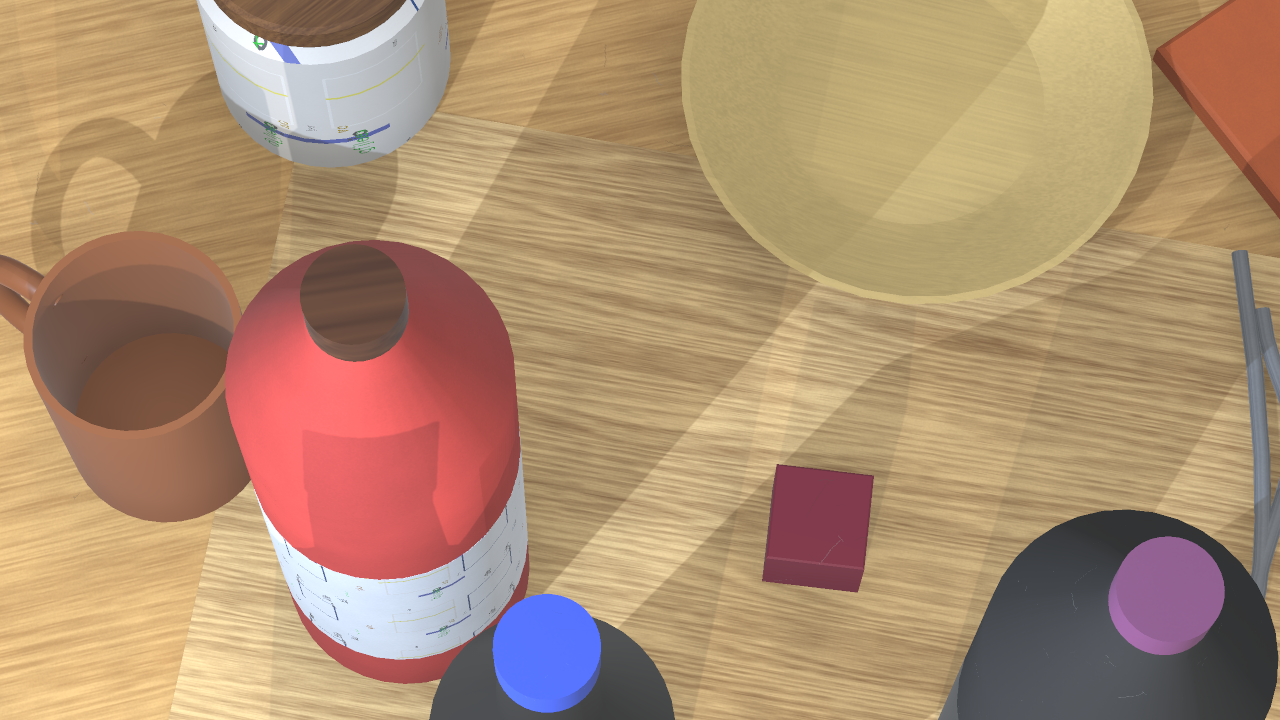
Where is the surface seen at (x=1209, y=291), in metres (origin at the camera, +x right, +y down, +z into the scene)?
(0.213, -0.026, 1.343)

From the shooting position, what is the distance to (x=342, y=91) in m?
1.28

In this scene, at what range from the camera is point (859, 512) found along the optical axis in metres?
1.28

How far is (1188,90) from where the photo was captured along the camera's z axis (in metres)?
1.35

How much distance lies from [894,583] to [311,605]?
8.71 inches

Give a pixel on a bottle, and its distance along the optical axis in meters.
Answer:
[384,453], 1.055 meters

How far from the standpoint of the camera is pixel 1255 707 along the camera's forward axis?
1.05 m

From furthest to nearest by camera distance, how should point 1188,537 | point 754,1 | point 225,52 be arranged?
point 754,1 > point 225,52 > point 1188,537

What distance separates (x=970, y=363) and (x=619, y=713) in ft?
1.04

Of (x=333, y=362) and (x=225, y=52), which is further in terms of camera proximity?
(x=225, y=52)

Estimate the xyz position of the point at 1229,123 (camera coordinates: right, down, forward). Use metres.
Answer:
(0.222, -0.089, 1.347)

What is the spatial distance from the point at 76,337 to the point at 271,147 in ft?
0.37

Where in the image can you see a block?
(818, 528)

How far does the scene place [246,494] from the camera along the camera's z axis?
1315 millimetres

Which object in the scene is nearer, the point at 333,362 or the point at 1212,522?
the point at 333,362

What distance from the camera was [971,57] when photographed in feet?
4.48

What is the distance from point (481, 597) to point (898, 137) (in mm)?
263

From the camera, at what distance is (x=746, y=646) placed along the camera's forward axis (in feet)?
4.26

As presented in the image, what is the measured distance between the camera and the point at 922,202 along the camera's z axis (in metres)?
1.35
